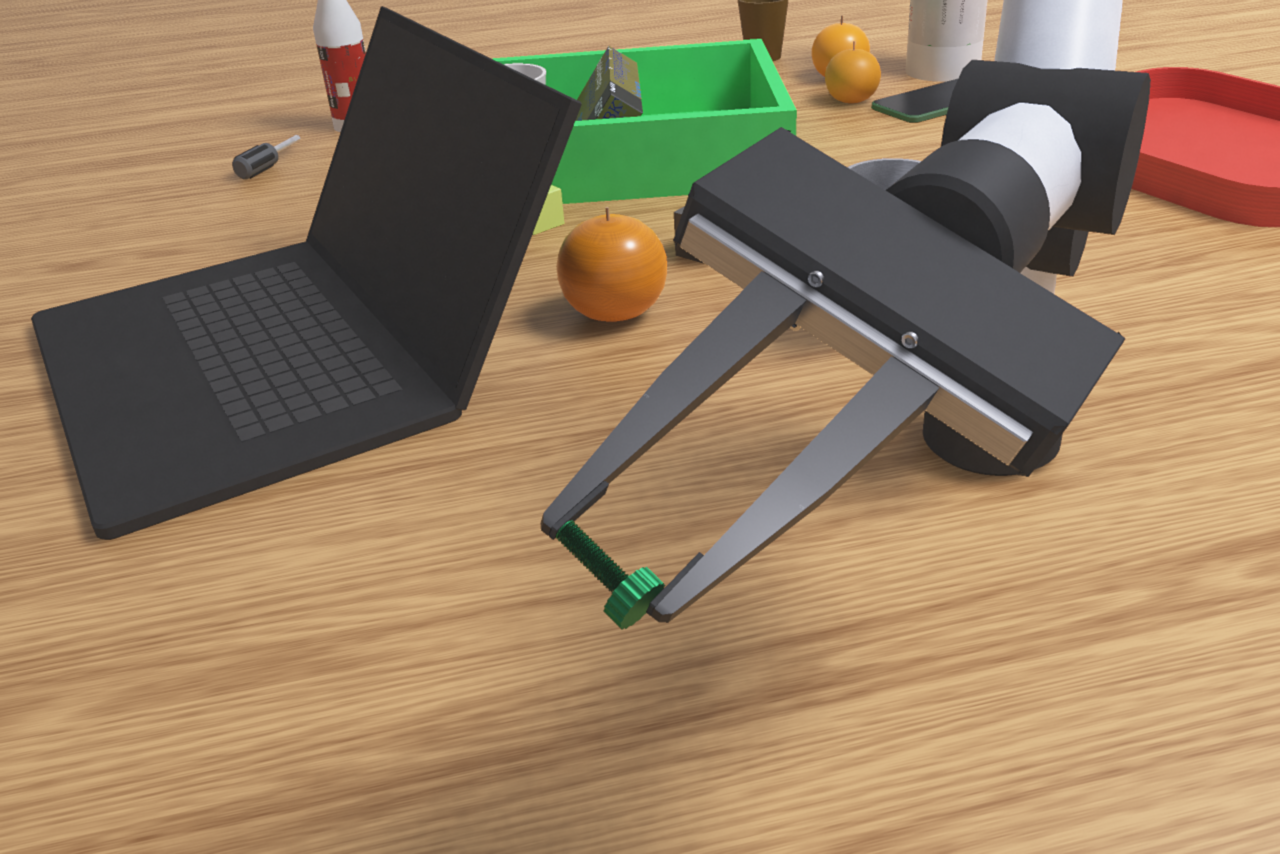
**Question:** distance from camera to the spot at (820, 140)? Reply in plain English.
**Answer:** I'd estimate 118.5 cm.

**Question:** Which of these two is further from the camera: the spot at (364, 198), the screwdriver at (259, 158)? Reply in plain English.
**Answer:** I'd go with the screwdriver at (259, 158).

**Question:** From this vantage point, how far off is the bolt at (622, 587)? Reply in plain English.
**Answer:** Close to 25.1 cm.

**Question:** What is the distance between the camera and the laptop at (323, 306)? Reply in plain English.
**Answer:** Looks like 89.3 cm.

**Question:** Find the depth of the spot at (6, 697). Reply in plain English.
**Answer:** 56.7 cm or so.

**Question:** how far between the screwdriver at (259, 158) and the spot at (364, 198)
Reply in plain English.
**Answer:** Just about 33.6 cm.

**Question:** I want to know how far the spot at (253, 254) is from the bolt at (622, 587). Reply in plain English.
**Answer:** About 86.7 cm, straight-line.

